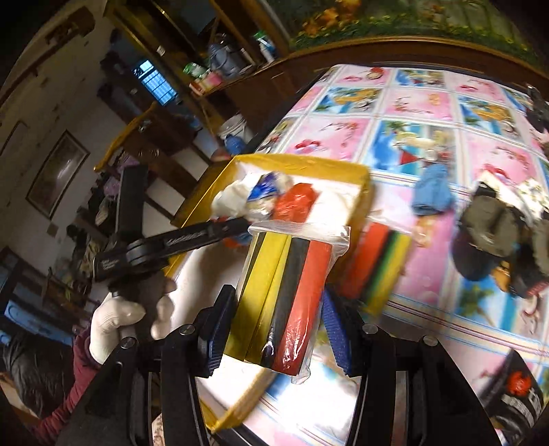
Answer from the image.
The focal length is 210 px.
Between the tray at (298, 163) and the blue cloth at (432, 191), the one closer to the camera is the blue cloth.
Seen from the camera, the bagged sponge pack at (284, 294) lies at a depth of 11.4 centimetres.
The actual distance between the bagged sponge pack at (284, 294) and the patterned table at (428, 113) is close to 35.6 centimetres.
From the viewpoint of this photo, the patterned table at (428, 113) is 23.6 centimetres away.
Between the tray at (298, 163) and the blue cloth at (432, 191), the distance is 16.3 centimetres.
